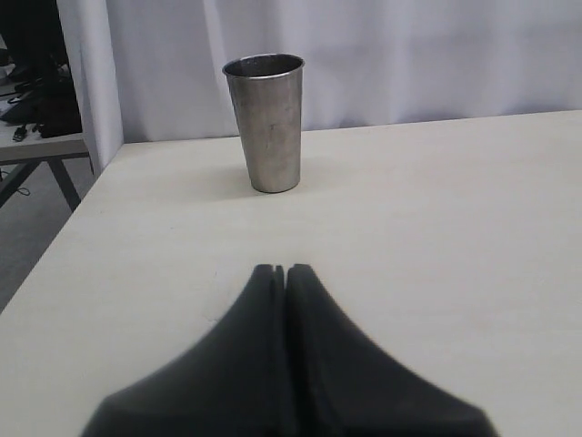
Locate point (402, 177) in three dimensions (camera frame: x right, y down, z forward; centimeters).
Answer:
(13.6, -2.5, 53.9)

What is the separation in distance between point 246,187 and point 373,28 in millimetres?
278

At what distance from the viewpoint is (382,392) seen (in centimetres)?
6.0

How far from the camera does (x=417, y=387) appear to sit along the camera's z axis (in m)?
0.06

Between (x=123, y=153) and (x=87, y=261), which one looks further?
(x=123, y=153)

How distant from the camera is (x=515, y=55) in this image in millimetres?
631

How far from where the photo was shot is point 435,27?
2.001 feet

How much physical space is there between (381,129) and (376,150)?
0.231 ft

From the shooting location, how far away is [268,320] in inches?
3.37

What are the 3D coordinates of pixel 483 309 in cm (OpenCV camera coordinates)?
(15.2, 8.7, 35.3)

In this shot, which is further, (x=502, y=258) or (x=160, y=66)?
(x=160, y=66)

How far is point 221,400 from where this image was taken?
2.22 inches

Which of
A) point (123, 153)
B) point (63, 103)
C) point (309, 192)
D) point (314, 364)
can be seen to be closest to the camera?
point (314, 364)

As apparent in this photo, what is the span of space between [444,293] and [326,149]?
0.30m

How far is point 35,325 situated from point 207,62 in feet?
1.31

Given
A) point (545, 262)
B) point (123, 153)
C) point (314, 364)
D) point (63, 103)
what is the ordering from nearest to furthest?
point (314, 364)
point (545, 262)
point (123, 153)
point (63, 103)

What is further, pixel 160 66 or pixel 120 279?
pixel 160 66

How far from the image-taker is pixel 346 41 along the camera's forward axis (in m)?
0.62

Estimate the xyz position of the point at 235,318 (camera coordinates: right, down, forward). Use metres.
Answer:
(-0.010, 0.023, 0.086)

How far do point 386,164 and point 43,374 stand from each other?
42.2 centimetres

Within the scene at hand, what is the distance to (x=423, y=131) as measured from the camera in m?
0.65

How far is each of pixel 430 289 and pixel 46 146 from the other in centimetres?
69.7

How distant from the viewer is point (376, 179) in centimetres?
53.7
